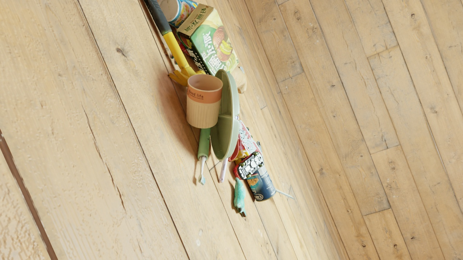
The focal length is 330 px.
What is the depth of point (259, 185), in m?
1.05
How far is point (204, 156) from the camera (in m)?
0.80
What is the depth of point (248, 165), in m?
1.00
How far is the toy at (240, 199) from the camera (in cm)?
92.8
